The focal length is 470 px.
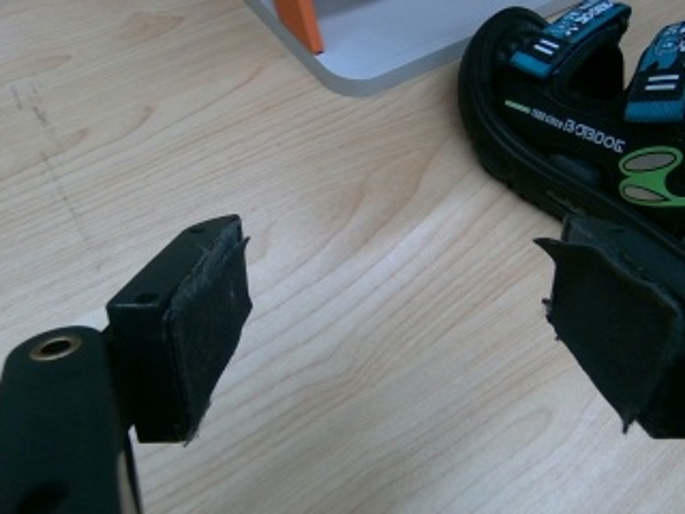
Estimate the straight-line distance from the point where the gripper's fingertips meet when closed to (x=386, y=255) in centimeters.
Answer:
10.2

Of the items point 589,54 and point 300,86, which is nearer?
point 589,54

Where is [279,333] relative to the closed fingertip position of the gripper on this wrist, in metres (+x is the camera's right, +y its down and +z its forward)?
(-0.036, 0.035, 0.082)

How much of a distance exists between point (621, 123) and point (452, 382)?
0.124m

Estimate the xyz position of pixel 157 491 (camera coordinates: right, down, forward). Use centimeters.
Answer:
(-6.2, 7.9, 15.9)

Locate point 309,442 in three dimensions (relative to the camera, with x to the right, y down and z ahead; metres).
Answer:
(-0.012, 0.067, 0.169)

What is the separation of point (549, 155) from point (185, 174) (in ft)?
0.560

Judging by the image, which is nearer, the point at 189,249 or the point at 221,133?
the point at 189,249

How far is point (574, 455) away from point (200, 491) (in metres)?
0.137

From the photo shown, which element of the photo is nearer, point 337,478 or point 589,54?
point 337,478

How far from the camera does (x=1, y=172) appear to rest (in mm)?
221

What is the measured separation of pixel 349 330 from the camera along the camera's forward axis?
0.191 m

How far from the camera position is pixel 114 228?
0.687ft

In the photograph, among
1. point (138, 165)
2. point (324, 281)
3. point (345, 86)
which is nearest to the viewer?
point (324, 281)

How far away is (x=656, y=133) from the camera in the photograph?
0.558 feet

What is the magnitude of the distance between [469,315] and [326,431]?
7.6 cm

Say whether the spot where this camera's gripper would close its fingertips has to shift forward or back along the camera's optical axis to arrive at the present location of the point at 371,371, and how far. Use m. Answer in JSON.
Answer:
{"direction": "forward", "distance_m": 0.075}

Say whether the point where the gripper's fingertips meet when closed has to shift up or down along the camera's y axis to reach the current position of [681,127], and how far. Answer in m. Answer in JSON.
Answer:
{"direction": "up", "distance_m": 0.043}

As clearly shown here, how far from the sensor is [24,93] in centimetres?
24.6

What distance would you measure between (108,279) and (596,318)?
182 mm

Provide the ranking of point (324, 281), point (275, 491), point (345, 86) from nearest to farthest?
point (275, 491), point (324, 281), point (345, 86)

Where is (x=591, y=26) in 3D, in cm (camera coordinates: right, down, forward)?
(11.3, -10.4, 20.2)

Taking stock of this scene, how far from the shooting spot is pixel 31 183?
0.219m

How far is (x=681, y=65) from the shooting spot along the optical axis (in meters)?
0.163

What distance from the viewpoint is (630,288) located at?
0.078 m

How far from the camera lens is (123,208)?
214mm
